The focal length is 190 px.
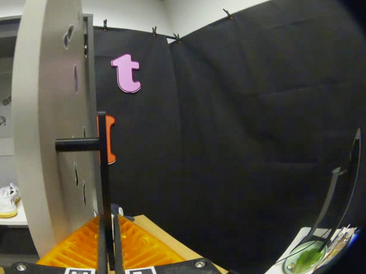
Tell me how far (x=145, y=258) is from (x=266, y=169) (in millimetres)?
917

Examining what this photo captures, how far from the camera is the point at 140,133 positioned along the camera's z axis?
1.042m

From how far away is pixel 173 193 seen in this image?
1.183 m

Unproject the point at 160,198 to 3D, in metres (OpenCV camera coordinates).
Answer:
(-0.115, 0.433, 1.133)

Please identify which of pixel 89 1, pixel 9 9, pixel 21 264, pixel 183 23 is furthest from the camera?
pixel 183 23

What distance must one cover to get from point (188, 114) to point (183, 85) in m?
0.211

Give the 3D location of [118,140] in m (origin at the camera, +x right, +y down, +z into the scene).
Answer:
(-0.334, 0.018, 0.967)

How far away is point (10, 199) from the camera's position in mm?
315

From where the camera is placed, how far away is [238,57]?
0.921 meters

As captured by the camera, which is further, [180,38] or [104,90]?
[180,38]

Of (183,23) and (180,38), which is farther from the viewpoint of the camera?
(183,23)

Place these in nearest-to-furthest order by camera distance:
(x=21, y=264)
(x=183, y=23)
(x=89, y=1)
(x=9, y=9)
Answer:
(x=21, y=264) → (x=9, y=9) → (x=89, y=1) → (x=183, y=23)

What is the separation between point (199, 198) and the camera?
1.160 metres

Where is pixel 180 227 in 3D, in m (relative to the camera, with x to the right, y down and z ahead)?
(0.037, 0.719, 1.245)

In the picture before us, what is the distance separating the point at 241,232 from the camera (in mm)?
948

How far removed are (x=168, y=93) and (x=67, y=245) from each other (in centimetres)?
114.4

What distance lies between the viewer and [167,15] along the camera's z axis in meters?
1.688

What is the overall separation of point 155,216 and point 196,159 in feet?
1.541

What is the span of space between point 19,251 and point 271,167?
42.29 inches

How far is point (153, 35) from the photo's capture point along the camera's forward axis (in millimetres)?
1132

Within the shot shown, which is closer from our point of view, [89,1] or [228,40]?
[228,40]

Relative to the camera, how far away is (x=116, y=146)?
0.961 metres

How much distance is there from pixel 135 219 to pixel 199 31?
133.2 cm
